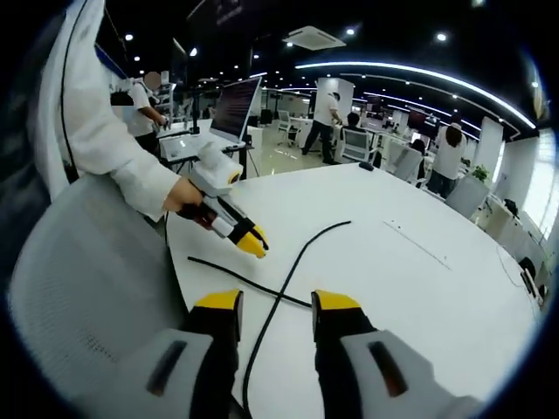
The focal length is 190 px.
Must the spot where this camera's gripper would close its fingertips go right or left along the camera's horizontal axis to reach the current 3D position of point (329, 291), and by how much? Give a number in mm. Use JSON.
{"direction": "right", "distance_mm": 89}

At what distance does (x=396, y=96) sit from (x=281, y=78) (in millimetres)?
3932

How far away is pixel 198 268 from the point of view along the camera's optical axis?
0.330m

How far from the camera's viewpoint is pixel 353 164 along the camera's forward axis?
1069 mm

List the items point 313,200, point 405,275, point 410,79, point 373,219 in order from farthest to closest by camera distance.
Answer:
point 410,79 > point 313,200 > point 373,219 > point 405,275

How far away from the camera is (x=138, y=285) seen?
0.208m

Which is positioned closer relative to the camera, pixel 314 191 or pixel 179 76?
pixel 314 191

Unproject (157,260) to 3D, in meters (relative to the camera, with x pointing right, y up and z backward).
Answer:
(-0.247, -0.100, -0.306)

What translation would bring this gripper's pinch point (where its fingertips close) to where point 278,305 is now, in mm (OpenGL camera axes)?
(-6, -96, -156)

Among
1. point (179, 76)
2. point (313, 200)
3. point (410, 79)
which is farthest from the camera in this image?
point (410, 79)

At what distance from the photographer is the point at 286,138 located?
443.9 centimetres

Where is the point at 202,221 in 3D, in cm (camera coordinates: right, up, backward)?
(-13.2, -1.7, -29.7)

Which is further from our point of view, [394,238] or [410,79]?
[410,79]

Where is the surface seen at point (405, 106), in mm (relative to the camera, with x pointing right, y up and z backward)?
(4264, 3530, -4411)

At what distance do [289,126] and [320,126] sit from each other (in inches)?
42.36

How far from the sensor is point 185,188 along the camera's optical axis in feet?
0.889

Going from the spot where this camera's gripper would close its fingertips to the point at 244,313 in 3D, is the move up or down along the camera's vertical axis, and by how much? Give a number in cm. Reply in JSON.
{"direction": "down", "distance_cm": 10.4}

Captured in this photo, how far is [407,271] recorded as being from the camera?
0.351 metres

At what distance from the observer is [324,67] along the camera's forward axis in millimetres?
4349

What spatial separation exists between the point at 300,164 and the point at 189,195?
3.219 m

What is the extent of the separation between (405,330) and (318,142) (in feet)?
14.090

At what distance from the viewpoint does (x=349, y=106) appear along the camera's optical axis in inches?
202.93

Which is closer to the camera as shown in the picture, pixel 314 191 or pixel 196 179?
pixel 196 179

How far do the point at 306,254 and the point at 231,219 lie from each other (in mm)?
190

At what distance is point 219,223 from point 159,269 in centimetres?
17.4

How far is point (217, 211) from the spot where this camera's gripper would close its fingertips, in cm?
18.9

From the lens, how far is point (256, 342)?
0.218m
